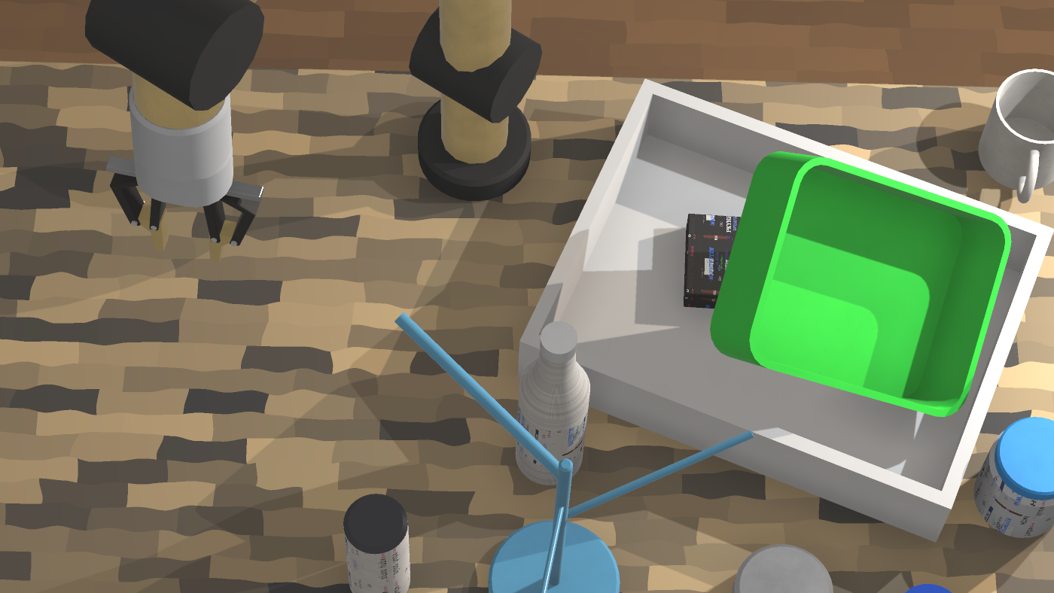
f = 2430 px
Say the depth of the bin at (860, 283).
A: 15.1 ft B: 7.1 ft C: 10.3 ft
B
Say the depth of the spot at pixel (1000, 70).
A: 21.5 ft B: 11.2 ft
B
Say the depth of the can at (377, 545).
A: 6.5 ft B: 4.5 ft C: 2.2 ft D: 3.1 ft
A
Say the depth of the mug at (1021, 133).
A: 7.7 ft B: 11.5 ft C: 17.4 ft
A
